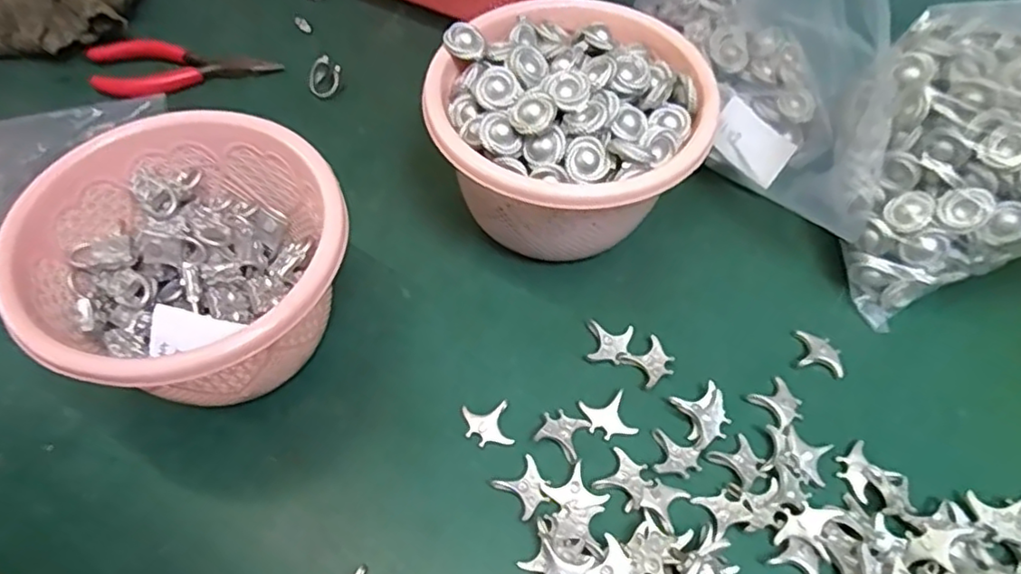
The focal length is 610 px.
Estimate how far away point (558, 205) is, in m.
0.300
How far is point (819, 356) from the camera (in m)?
0.332
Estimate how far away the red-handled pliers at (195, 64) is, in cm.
44.9
